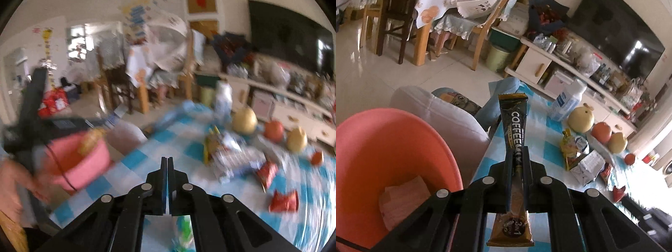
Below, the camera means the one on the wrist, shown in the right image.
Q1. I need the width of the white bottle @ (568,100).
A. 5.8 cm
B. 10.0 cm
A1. A

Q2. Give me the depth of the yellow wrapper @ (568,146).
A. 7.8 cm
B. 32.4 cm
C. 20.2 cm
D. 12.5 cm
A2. B

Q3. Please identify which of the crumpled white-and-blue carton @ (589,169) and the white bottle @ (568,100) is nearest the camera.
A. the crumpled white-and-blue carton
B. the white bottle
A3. A

